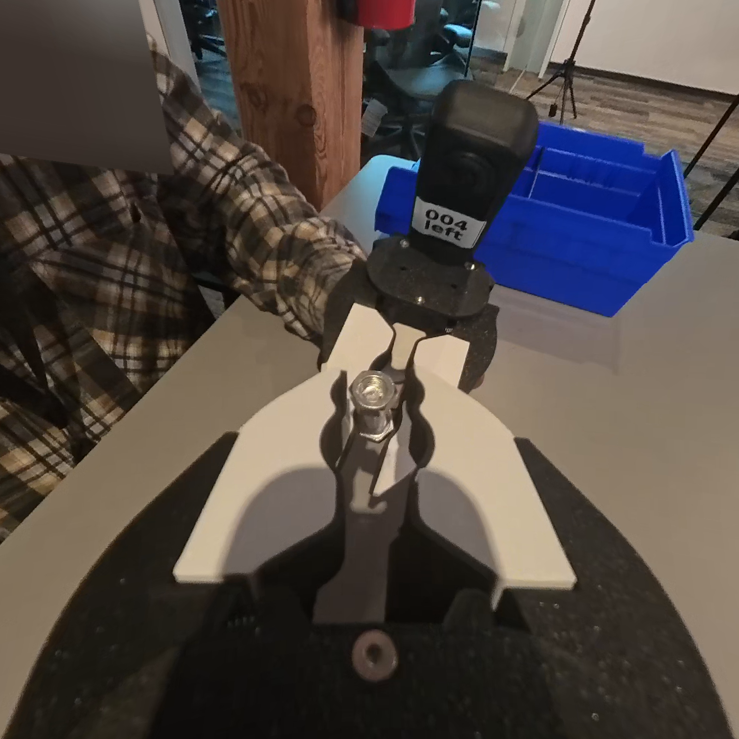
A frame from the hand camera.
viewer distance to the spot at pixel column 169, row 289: 0.377 m
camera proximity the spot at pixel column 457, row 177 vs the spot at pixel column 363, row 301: the spot at pixel column 457, row 177
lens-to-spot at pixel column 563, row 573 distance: 0.060 m
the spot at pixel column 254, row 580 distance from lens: 0.059 m
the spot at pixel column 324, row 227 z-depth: 0.356 m
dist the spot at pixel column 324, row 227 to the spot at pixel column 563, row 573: 0.347 m
